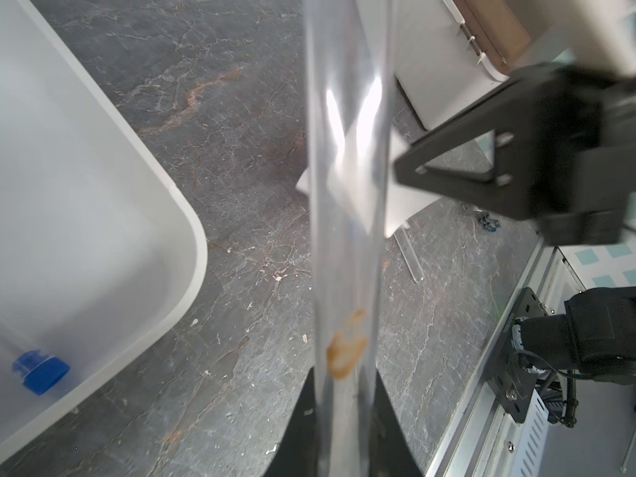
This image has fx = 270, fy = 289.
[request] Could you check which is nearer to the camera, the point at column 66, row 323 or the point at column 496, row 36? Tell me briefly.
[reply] The point at column 66, row 323 is the nearer one.
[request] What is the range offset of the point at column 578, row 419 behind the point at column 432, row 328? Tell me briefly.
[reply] About 5.6 cm further away.
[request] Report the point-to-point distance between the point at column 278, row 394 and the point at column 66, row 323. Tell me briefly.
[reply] I'd say 14.2 cm.
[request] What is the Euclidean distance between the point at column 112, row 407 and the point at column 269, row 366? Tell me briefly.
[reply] 9.5 cm
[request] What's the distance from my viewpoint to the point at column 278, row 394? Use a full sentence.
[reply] The camera is 21.2 cm from the point at column 278, row 394.
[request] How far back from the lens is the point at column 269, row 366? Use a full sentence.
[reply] The camera is 21.7 cm from the point at column 269, row 366.
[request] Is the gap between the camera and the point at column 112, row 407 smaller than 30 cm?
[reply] yes
